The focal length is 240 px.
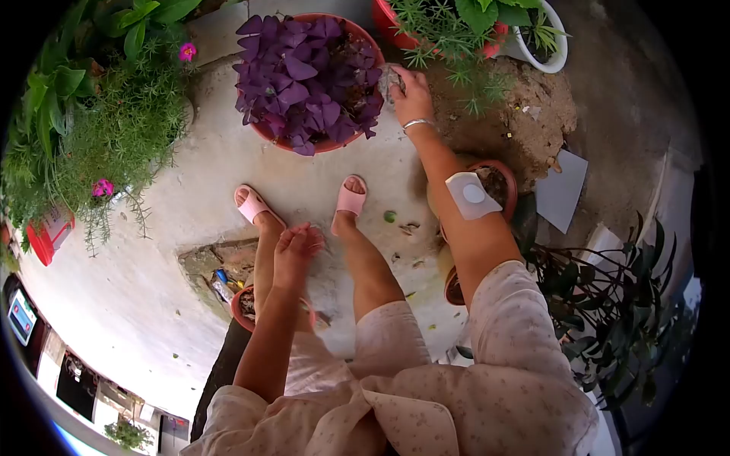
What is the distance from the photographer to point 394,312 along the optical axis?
47.3cm

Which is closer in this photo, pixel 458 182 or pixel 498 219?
pixel 498 219

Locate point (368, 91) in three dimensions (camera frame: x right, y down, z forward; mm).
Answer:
(34, -318, 495)

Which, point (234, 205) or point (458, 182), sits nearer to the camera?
point (458, 182)

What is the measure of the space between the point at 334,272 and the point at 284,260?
67.6 centimetres

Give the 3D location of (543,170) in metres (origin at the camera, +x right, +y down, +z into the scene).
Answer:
(0.758, -0.216, 0.694)

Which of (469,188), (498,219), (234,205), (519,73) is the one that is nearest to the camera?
(498,219)

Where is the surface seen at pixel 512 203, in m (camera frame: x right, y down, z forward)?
(0.582, -0.079, 0.722)

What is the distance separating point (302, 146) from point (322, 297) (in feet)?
2.772

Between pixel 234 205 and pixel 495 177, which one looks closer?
pixel 495 177

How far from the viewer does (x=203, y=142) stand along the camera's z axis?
68.3 cm

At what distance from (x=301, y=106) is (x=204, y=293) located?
3.732ft

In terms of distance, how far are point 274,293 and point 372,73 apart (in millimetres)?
419

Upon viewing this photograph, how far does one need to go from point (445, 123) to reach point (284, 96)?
65.3cm

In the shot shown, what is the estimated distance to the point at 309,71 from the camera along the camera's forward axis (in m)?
0.286

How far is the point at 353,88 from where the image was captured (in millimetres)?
494

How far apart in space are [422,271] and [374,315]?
814mm

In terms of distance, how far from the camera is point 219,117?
2.132 ft

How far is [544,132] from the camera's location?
23.41 inches

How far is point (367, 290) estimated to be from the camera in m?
0.532

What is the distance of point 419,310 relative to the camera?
55.57 inches

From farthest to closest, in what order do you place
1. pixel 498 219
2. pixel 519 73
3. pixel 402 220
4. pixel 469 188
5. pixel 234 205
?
1. pixel 402 220
2. pixel 234 205
3. pixel 519 73
4. pixel 469 188
5. pixel 498 219

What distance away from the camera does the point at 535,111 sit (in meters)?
0.566
